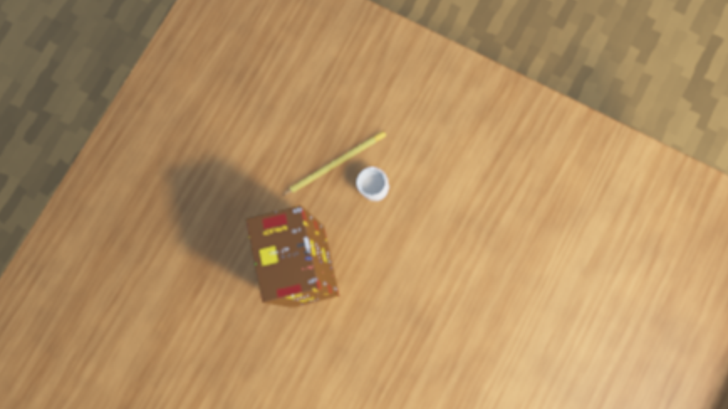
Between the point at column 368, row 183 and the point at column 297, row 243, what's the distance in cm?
roughly 18.3 cm
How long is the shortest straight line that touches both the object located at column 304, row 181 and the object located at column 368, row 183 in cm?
roughly 3.1 cm
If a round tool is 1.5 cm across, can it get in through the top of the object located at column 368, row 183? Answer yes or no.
yes
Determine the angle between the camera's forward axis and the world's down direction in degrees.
roughly 12°
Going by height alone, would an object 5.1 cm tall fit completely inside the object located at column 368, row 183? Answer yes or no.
no
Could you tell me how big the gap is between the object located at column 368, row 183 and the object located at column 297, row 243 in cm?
roughly 6.0 cm
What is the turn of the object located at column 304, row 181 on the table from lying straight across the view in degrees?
roughly 31°
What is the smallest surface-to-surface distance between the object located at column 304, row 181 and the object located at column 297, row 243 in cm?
roughly 4.9 cm
